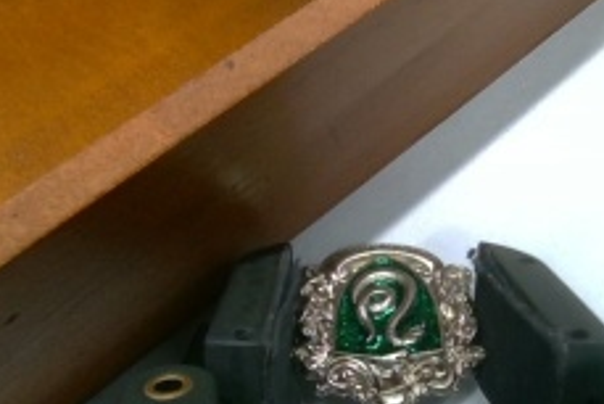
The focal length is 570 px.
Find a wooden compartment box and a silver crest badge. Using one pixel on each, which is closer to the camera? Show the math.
Wooden compartment box: pixel (77, 114), depth ≈ 12.7 cm
Silver crest badge: pixel (386, 355), depth ≈ 8.3 cm
Comparison: 8.3 < 12.7
Closer: silver crest badge
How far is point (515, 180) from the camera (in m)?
0.124
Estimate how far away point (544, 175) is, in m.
0.124
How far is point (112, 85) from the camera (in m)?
0.130
